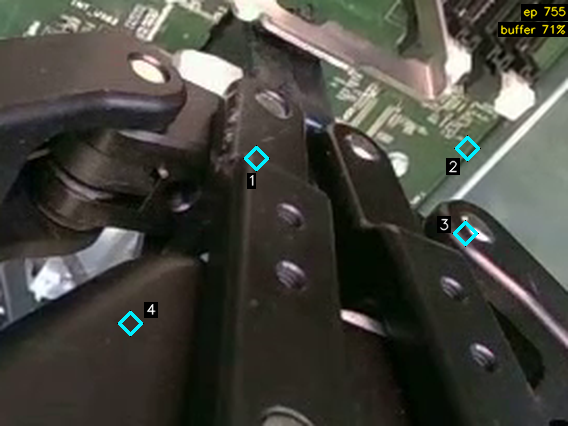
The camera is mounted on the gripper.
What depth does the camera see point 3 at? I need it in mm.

124

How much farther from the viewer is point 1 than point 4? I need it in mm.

27

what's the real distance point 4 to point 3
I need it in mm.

62

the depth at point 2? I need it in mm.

240

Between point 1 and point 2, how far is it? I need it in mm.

147

